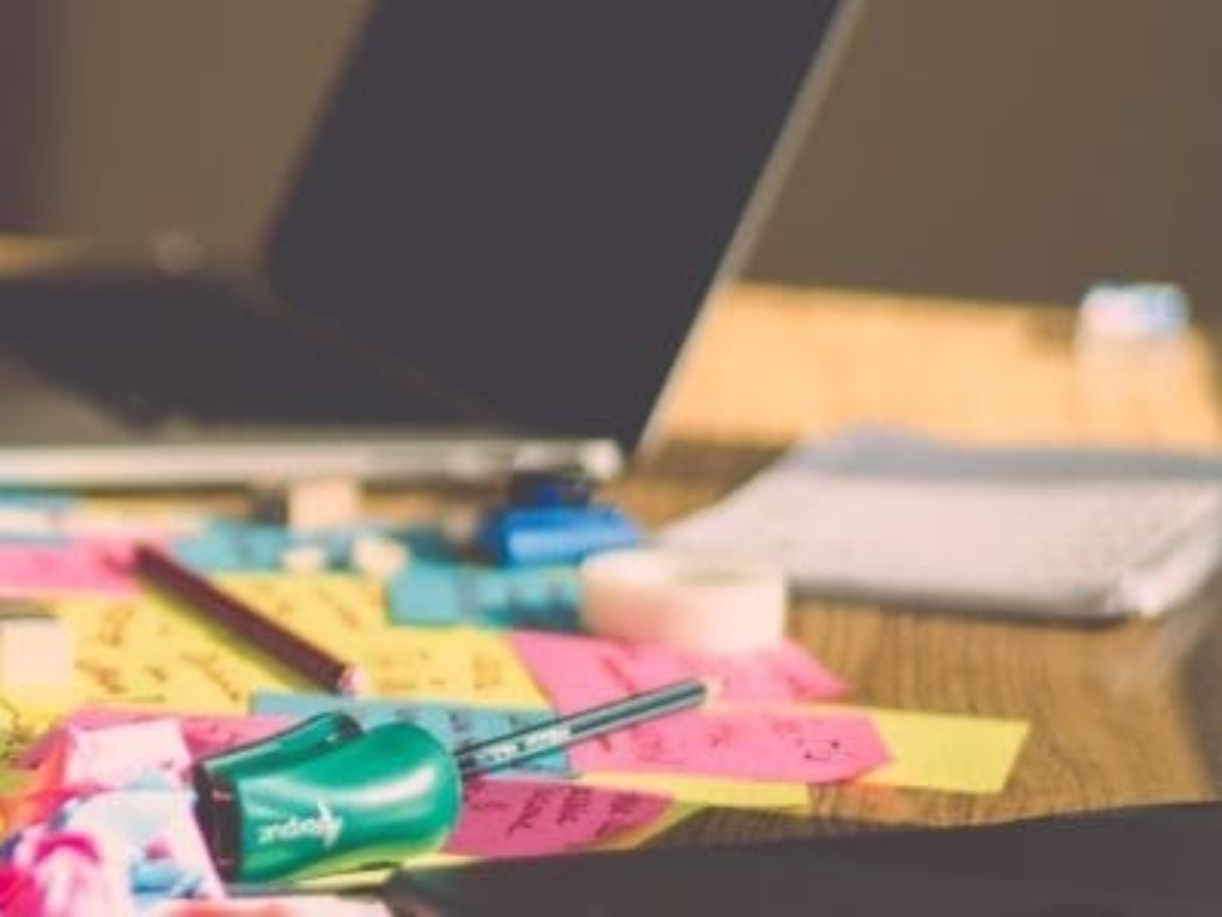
Can you estimate how far the pink paper scrap at column 743, row 747 is from the pink sticky note at column 664, row 667? -> 0.08 m
